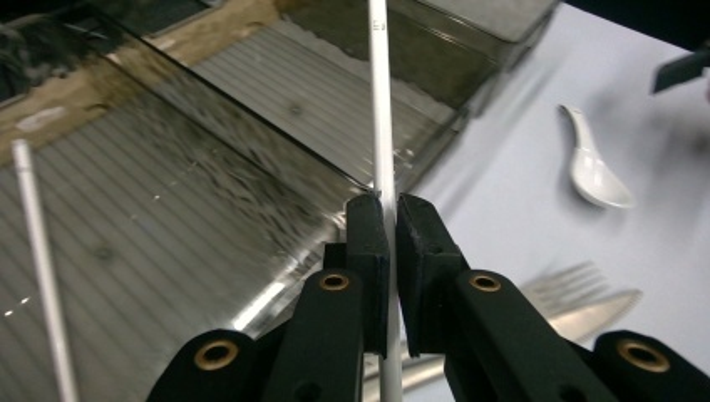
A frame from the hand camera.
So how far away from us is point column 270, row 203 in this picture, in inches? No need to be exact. about 10 inches
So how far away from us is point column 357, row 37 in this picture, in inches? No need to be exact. about 13 inches
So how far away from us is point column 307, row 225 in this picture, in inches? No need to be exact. about 10 inches
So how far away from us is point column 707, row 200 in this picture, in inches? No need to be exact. about 12 inches
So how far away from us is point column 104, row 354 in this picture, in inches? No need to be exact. about 8 inches
